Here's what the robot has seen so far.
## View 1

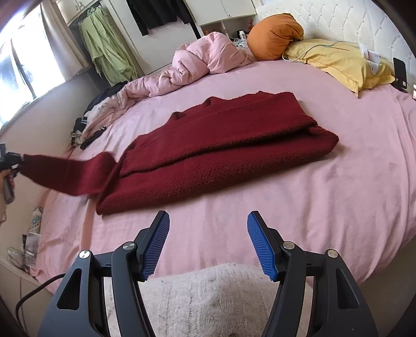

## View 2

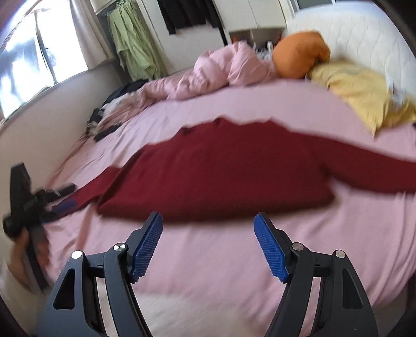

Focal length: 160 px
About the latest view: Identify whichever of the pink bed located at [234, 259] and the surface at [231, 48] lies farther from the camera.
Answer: the surface at [231, 48]
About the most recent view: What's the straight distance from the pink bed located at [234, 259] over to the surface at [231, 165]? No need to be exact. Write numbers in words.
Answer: one hundred eighty-one millimetres
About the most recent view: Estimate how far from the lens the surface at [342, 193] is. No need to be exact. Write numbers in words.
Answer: two hundred three millimetres
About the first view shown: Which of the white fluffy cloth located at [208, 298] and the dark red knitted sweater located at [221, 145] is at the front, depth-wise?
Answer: the white fluffy cloth
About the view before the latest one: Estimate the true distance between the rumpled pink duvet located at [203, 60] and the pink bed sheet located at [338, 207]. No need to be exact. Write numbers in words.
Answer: eight hundred ninety-seven millimetres
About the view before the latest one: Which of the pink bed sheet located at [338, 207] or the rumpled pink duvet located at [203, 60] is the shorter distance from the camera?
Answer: the pink bed sheet
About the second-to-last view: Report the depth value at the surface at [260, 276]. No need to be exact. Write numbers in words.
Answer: one hundred thirty-three millimetres
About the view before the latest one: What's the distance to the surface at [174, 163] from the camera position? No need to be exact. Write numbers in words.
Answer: three hundred twenty-one millimetres
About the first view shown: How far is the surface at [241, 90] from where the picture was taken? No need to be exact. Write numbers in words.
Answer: four hundred ninety-five millimetres
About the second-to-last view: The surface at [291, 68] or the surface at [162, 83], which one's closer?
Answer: the surface at [291, 68]
